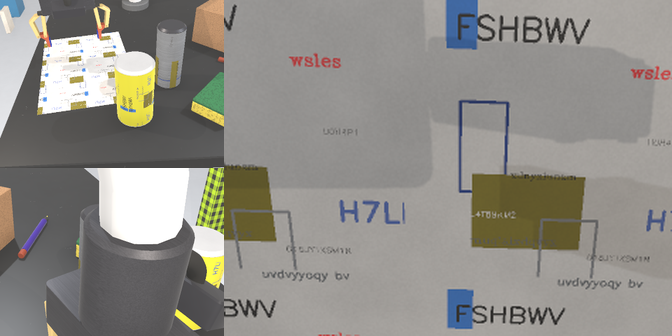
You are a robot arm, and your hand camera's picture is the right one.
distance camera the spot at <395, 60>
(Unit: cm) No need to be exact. 16 cm
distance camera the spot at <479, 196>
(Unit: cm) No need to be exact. 17 cm
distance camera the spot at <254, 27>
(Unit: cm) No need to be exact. 16 cm
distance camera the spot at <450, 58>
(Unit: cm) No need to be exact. 15 cm
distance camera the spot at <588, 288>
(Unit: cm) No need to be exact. 18 cm
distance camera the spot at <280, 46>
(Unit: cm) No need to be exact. 16 cm
